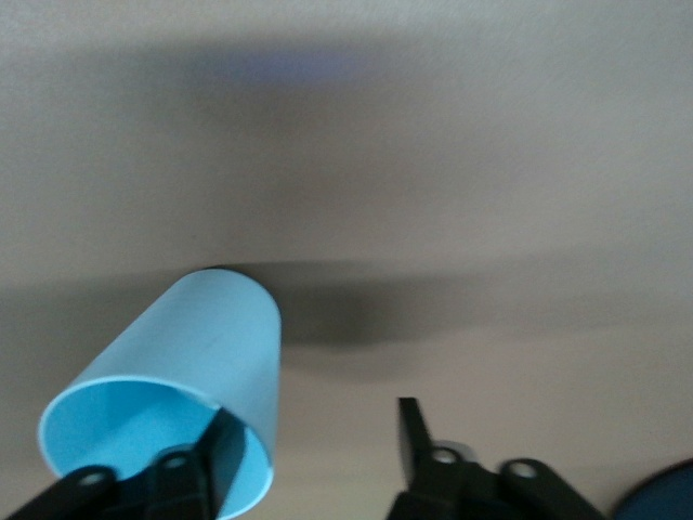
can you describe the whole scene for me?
a light blue cup lies at an angle against a plain, pale greyish-beige surface, with soft shadows stretching across it. two black gripper fingers come in from the bottom, one overlapping the cup's open end. part of a dark blue, rounded object shows in the bottom right corner.
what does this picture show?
a light blue cup on a pale surface with black gripper fingers reaching in, one of them at the cup's open end.
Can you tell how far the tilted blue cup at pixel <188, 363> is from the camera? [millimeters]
131
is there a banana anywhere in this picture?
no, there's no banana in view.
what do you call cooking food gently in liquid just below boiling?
simmering
